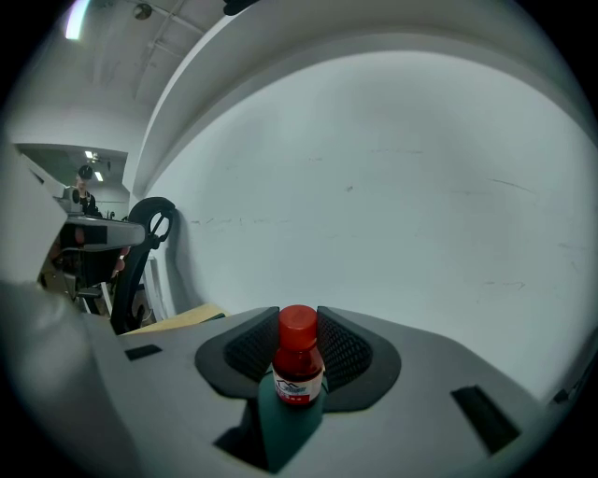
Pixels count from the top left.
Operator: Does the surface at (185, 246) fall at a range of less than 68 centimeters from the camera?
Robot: yes
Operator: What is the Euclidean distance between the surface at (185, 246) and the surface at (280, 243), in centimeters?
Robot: roughly 44.7 centimeters
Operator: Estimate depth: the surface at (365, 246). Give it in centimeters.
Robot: Looks like 18.1 centimeters.
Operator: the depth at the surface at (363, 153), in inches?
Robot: That's 6.8 inches.
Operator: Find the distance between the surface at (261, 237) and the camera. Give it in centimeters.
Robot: The camera is 26.4 centimeters from the surface at (261, 237).
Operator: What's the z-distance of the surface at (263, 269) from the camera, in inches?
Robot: Roughly 10.5 inches from the viewpoint.
